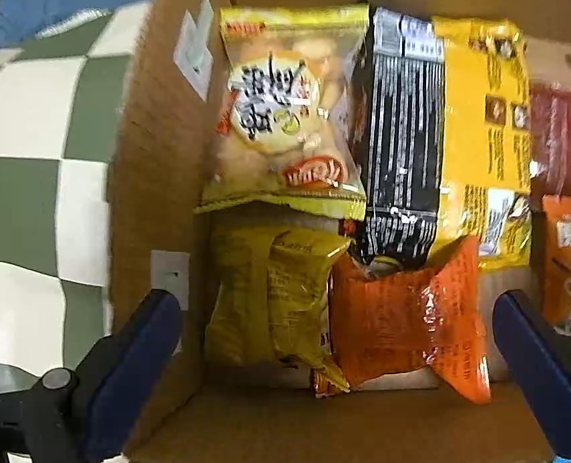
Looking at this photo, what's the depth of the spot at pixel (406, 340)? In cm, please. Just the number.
18.1

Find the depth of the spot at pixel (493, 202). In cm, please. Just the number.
19.6

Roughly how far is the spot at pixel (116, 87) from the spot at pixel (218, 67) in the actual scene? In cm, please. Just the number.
7.0

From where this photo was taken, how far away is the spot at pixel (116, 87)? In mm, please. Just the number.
235

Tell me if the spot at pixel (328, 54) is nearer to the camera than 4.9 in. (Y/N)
N.

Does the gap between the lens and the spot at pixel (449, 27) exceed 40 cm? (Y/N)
N.

